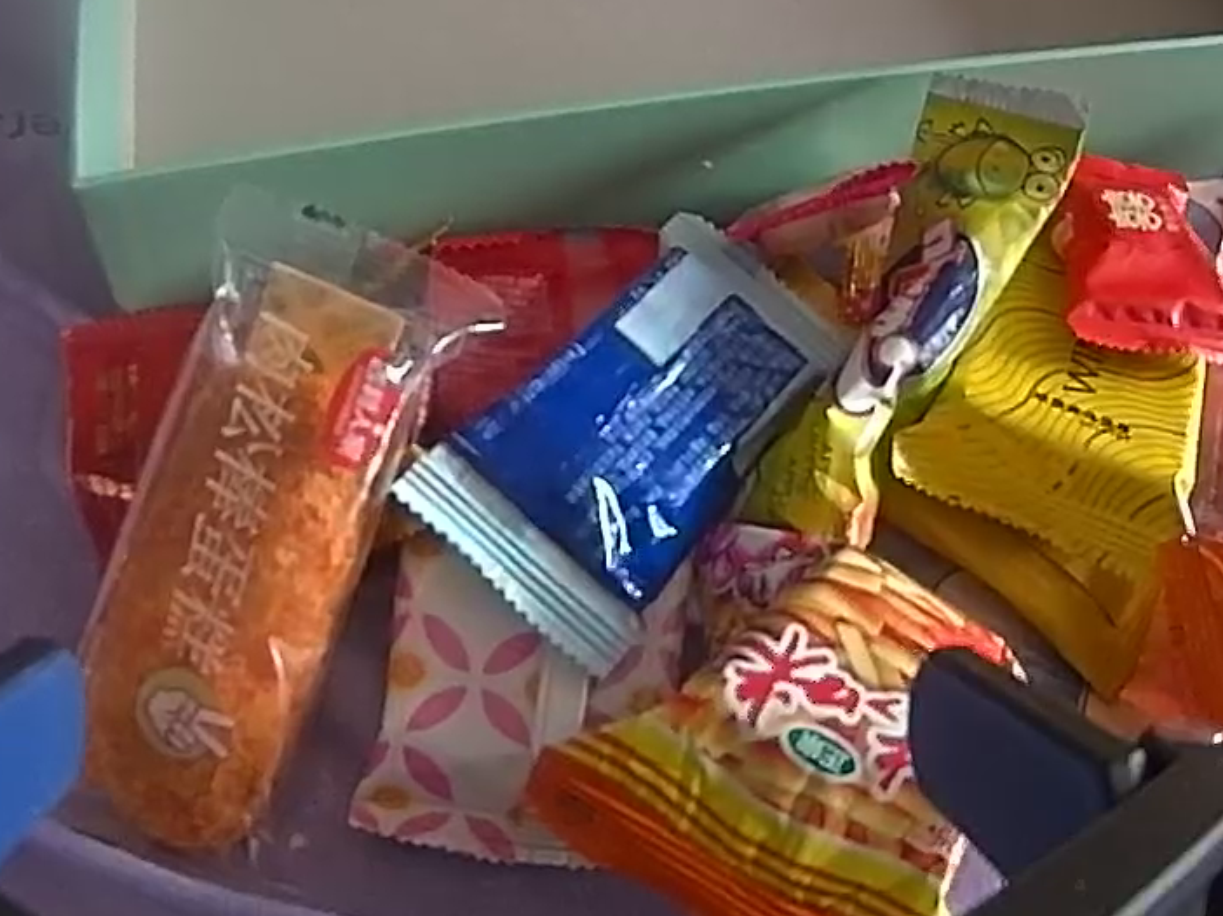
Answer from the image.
Would you mind estimating how wide the long orange crumb bar is, in cm? Roughly is fine. Write numbers in words.
Five centimetres.

Measure the straight-line distance from the long orange crumb bar @ (216,565) to the blue wrapper @ (617,443). [cm] Roughly is fine. Write numbers in words.
Eight centimetres.

wondering how long the long orange crumb bar is
[cm] Roughly is fine. Write numbers in words.
Thirteen centimetres.

Which one is more in the foreground, the blue wrapper or the orange-and-yellow chip bag?
The orange-and-yellow chip bag.

